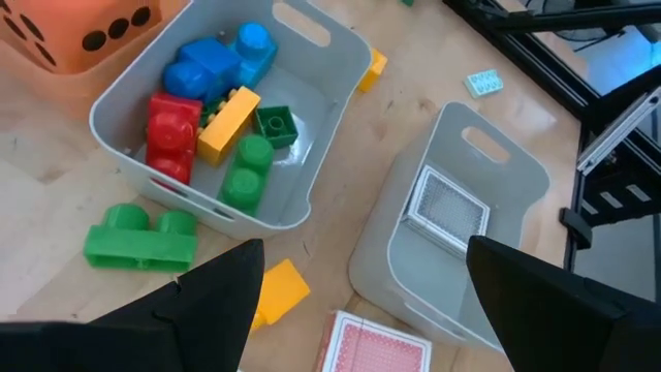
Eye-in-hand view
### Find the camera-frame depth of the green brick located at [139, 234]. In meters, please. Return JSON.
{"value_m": 0.213}

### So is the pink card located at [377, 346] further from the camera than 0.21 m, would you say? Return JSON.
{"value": true}

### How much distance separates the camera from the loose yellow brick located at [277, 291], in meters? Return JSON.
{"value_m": 0.234}

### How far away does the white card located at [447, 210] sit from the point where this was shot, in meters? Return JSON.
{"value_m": 0.339}

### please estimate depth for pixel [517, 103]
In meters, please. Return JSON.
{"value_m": 0.501}

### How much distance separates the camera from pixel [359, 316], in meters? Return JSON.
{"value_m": 0.285}

